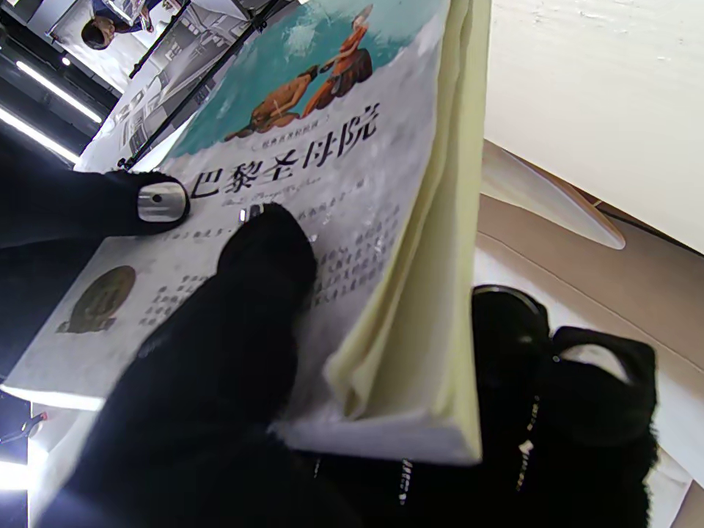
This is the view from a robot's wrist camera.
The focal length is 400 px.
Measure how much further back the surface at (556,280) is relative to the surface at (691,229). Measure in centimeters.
10.3
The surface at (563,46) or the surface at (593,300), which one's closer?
surface at (563,46)
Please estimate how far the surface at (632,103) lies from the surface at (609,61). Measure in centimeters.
3.8
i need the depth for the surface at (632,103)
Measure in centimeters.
29.6
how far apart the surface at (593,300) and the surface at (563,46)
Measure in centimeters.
25.3
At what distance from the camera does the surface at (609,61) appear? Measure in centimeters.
28.5
